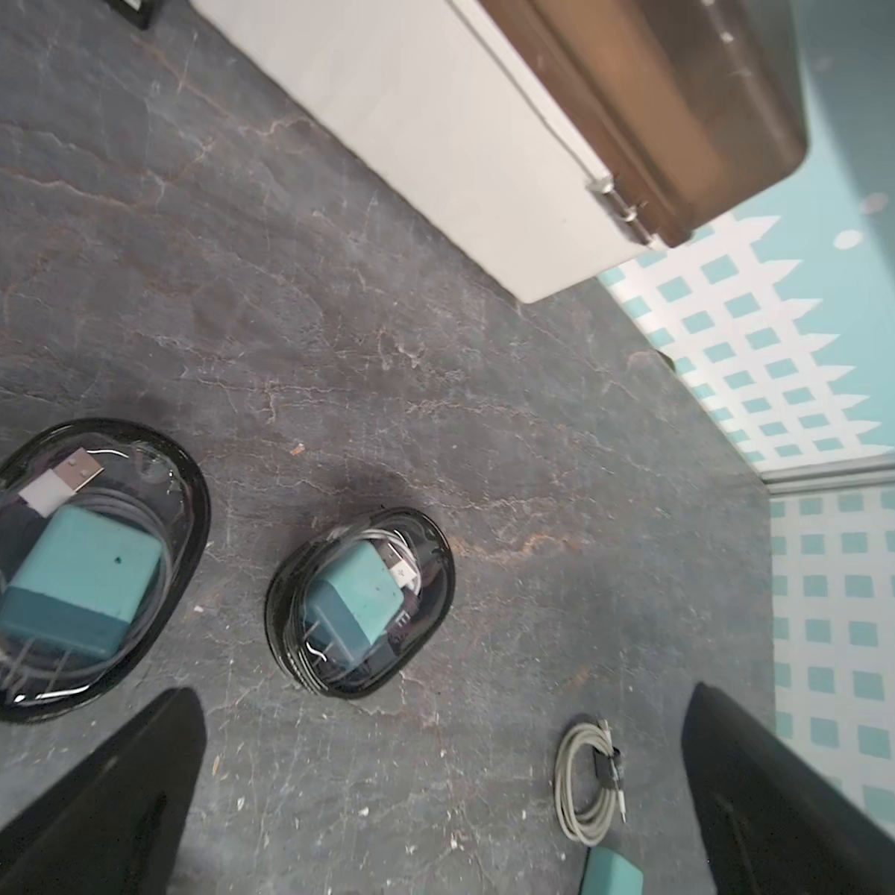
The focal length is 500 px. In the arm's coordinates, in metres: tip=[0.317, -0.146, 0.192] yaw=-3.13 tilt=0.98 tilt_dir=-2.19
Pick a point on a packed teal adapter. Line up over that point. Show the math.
Packed teal adapter: pixel (68, 604)
Spot straight below the gripper: (168, 639)
Error right in the picture: about -0.044 m
Error up in the picture: about 0.017 m
Picture right, in the arm's axes = (cos(yaw), sin(yaw)) = (cos(-3.13), sin(-3.13)) = (-1.000, -0.012)
Picture up, in the arm's axes = (-sin(yaw), cos(yaw)) = (0.012, -1.000)
Move = error right * picture right + error up * picture up = -0.044 * (-1.000, -0.012) + 0.017 * (0.012, -1.000) = (0.044, -0.016) m
New position = tip + move = (0.317, -0.146) + (0.044, -0.016) = (0.361, -0.162) m
Distance to move = sqrt(0.044^2 + (-0.016)^2) = 0.047 m
Lined up before moving (within 0.02 m)? 0.047 >= 0.02, so no
